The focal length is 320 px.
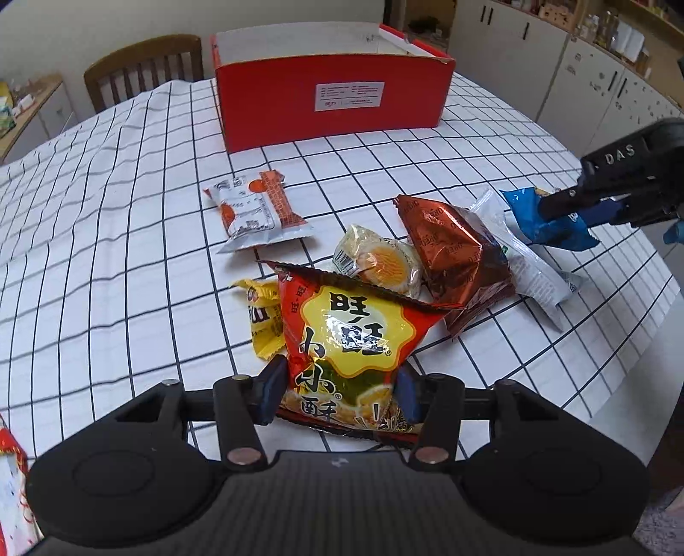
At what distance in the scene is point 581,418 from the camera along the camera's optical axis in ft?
0.59

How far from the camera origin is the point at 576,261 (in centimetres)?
27.0

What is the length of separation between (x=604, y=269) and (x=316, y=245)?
1.044ft

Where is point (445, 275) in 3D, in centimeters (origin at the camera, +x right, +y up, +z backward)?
(6.7, 0.6, -19.3)

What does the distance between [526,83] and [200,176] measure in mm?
2240

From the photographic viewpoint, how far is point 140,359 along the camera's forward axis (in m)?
0.19

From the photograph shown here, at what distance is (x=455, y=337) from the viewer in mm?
214

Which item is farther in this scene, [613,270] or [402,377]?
[613,270]

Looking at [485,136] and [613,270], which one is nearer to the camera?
[613,270]

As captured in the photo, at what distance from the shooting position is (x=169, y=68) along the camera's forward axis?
0.79m

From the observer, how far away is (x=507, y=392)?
8.5cm

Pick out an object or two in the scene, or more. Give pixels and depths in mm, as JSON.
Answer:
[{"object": "egg-tart pack", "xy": [378, 265], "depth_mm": 204}, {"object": "red-yellow bag", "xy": [349, 342], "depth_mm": 132}, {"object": "checked counter", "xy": [128, 257], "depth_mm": 234}]

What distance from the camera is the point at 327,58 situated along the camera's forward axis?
0.26m

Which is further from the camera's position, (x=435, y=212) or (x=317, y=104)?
(x=317, y=104)

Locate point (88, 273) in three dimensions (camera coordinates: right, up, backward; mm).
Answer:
(-222, 10, -221)

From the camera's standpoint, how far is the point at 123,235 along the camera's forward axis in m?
0.25

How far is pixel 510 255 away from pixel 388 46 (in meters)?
0.41

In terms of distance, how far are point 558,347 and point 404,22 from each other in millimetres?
3212
